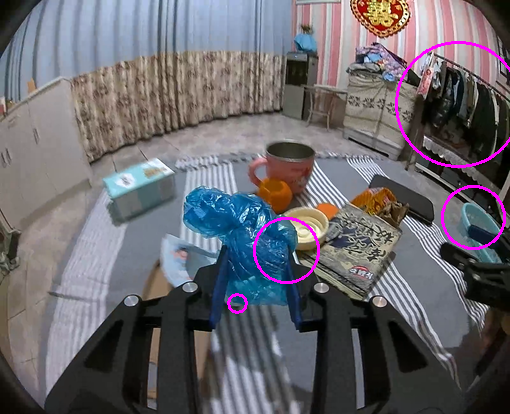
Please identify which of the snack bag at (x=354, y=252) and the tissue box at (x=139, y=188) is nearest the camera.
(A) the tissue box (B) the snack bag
B

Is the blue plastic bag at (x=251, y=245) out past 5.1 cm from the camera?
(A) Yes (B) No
A

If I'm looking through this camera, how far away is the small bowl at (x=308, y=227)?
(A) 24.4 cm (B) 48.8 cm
A

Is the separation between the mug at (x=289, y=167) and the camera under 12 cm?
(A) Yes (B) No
B

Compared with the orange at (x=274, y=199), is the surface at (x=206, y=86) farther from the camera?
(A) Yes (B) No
A

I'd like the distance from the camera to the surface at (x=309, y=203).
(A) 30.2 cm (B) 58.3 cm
A

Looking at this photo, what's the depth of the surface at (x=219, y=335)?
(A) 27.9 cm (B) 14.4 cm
B

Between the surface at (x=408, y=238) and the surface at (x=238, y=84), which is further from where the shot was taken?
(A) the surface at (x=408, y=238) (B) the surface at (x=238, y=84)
B

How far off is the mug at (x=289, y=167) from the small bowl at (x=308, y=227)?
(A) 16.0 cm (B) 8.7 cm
B

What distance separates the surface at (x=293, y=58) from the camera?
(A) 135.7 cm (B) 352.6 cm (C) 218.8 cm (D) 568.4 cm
C

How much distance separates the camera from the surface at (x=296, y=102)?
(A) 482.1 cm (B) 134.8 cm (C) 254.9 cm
C

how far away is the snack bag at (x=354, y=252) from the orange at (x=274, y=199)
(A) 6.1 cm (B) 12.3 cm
B

